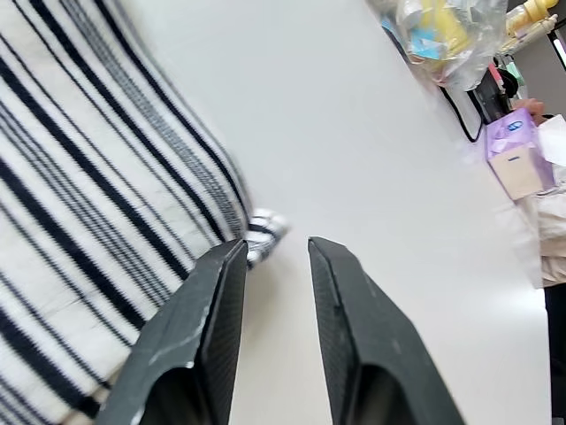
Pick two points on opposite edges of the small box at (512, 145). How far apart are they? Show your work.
Actual span: about 14.6 cm
Edges: (501, 119), (532, 192)
Span in pixels = sqrt((532 - 501)^2 + (192 - 119)^2) = 79 px
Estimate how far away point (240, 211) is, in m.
0.119
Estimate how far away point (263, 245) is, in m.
0.117
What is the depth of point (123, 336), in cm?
8.2
